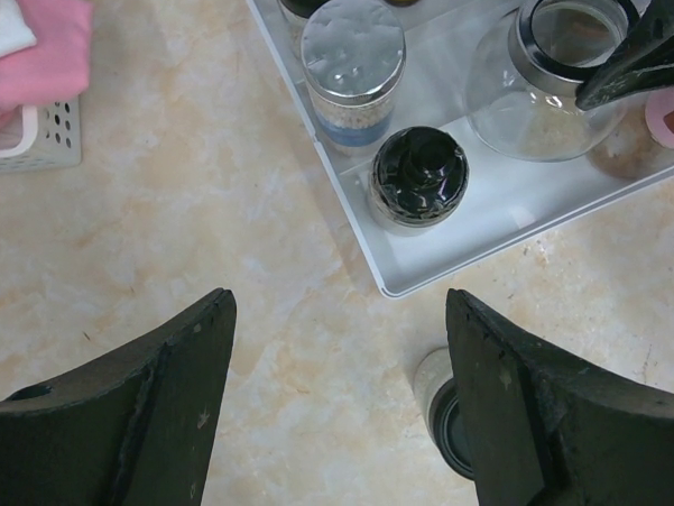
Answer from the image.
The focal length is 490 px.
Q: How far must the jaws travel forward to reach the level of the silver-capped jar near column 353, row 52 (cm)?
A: 16.0
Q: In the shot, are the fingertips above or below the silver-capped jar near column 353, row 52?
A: below
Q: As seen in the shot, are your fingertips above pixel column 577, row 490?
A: yes
